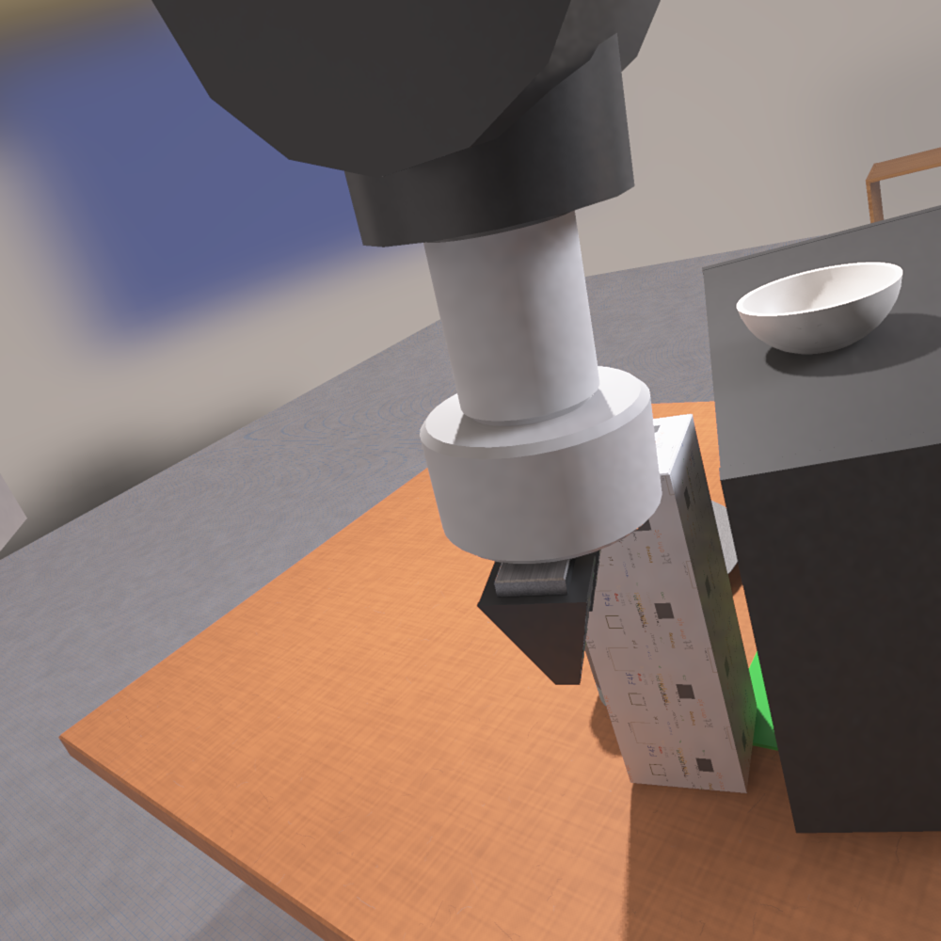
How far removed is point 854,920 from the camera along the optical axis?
1.186ft

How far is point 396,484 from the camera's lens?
10.534 feet

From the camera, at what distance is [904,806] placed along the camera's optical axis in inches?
15.09

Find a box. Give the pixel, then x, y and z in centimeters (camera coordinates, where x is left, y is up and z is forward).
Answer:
(674, 635), at (-10.7, -8.7, 40.7)

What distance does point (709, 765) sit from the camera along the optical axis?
17.32 inches

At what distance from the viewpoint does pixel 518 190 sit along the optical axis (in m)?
0.187

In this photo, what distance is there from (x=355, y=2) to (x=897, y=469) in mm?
265

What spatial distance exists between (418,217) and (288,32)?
0.049 meters

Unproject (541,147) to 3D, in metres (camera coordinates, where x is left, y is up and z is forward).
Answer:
(-0.017, 0.077, 0.184)

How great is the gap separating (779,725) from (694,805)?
0.321ft

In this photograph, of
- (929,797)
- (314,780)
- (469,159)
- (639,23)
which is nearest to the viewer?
(469,159)

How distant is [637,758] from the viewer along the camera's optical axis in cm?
46.0

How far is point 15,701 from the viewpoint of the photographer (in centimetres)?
250.7

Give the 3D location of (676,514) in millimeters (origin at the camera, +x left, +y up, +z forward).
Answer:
(-99, -21, 373)

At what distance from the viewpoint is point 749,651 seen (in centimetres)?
54.8

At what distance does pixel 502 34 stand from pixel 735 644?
38.7cm

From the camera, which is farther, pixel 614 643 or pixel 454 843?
pixel 454 843

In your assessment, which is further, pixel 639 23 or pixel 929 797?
pixel 929 797
